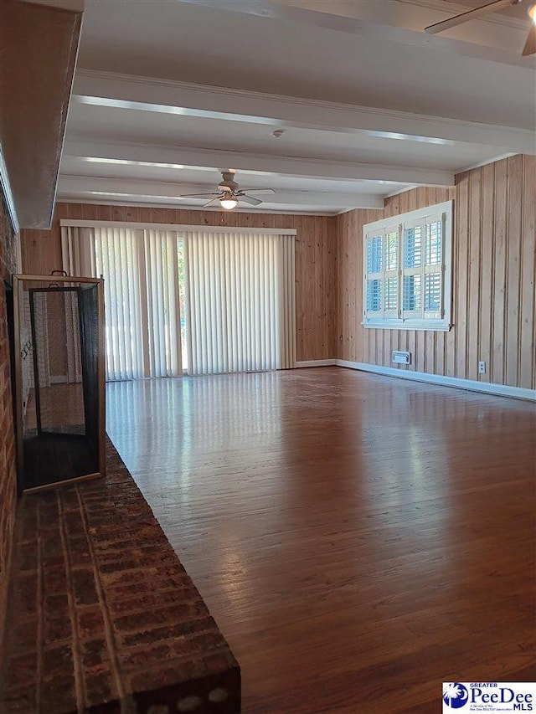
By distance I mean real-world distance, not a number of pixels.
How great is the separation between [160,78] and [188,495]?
9.90 ft

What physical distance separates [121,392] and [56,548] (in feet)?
17.1

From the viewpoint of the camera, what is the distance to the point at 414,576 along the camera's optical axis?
2125mm

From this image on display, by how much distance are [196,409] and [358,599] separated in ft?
13.5

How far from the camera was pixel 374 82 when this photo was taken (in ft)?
13.0

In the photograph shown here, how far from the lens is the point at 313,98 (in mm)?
4250

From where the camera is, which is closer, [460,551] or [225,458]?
[460,551]

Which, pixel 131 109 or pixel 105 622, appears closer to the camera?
pixel 105 622

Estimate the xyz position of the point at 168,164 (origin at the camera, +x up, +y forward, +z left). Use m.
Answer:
(2.08, 5.50, 1.07)

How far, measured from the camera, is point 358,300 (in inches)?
368

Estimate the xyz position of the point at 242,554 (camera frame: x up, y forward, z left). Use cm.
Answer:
(-91, 234, 12)

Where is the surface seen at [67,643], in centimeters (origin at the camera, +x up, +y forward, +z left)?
(-81, 143, 56)

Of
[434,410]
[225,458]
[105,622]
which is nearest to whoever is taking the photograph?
[105,622]

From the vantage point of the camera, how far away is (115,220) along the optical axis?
8188 mm

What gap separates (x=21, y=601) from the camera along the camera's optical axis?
5.40 ft

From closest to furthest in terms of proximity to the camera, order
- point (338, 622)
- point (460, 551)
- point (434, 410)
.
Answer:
point (338, 622), point (460, 551), point (434, 410)

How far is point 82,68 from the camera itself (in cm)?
360

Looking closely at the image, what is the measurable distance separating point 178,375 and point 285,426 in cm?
415

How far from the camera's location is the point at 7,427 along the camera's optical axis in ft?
7.19

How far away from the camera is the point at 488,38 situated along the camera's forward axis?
3.09 metres

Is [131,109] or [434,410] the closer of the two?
[131,109]

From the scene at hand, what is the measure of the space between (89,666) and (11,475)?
113 centimetres

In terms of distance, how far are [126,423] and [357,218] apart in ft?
19.7
